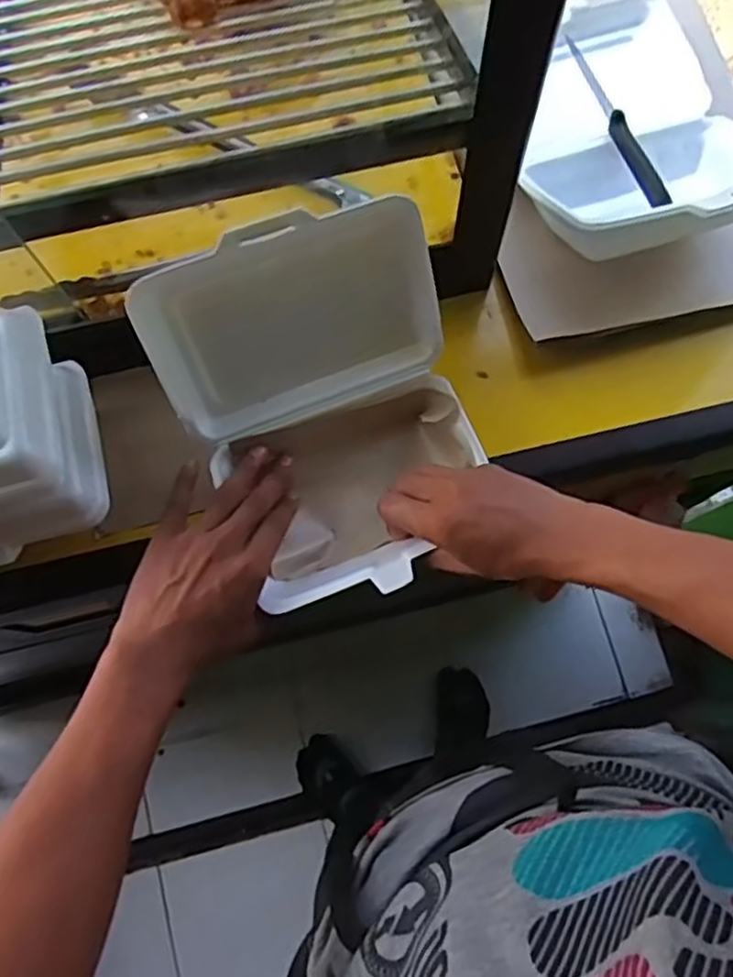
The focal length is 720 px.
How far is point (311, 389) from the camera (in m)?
0.409
